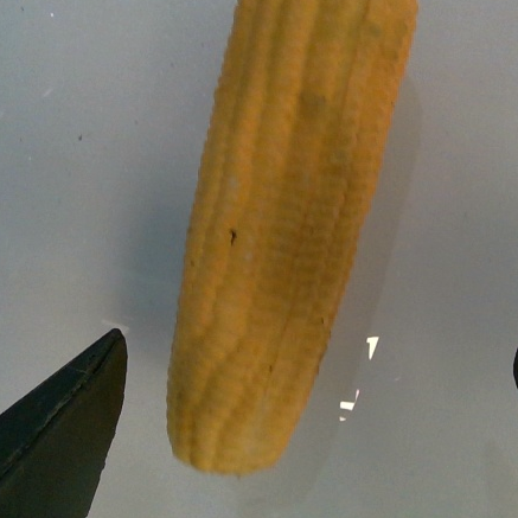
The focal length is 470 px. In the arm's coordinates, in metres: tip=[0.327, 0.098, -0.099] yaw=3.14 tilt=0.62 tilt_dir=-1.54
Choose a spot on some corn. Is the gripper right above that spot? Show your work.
Corn: at (321, 36)
Where the gripper would land: (313, 339)
Gap right in the picture ~ 0.000 m
Gap up in the picture ~ 0.072 m
Picture right, in the arm's axes = (cos(yaw), sin(yaw)) = (cos(3.14), sin(3.14)) = (-1.000, 0.002)
Picture up, in the arm's axes = (-sin(yaw), cos(yaw)) = (-0.002, -1.000)
Move = gap right * picture right + gap up * picture up = 0.000 * (-1.000, 0.002) + 0.072 * (-0.002, -1.000) = (0.000, -0.072) m
Target = tip + move = (0.327, 0.098) + (0.000, -0.072) = (0.327, 0.026) m
Distance to move = sqrt(0.000**2 + (-0.072)**2) = 0.072 m
Lined up (within 0.02 m)? 0.072 >= 0.02, so no
